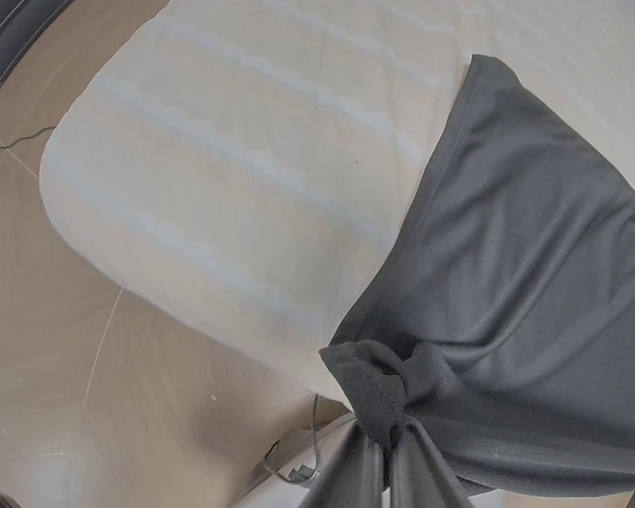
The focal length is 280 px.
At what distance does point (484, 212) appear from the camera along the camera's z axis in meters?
0.189

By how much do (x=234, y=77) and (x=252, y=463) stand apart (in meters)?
0.721

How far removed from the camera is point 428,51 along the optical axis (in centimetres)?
22.4

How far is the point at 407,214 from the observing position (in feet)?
0.641

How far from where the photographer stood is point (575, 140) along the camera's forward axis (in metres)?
0.205

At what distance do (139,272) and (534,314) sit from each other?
0.322 metres

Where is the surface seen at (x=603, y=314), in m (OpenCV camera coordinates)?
(0.287, 0.057, 0.183)

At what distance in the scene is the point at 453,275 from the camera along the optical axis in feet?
0.606

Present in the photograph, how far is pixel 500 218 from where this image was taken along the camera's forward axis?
0.190 m

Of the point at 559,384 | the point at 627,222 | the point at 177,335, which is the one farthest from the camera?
the point at 177,335

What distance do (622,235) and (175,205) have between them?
44.0cm

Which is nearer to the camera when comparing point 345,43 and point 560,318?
point 560,318

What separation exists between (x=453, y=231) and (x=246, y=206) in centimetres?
15.0

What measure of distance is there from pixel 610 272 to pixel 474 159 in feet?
0.665

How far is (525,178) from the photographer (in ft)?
0.642

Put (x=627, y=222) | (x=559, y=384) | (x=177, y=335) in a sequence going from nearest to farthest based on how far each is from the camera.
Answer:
(x=559, y=384), (x=627, y=222), (x=177, y=335)

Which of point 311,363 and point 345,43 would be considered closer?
point 311,363

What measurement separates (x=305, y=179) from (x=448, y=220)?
0.354ft

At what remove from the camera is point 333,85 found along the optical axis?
8.51 inches

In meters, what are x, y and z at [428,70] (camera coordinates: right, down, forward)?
(0.094, -0.174, 0.220)

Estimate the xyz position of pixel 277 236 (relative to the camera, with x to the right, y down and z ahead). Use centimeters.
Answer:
(-2.8, -1.2, 19.6)

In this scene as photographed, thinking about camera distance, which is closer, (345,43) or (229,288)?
(229,288)

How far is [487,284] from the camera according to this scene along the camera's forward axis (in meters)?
0.183
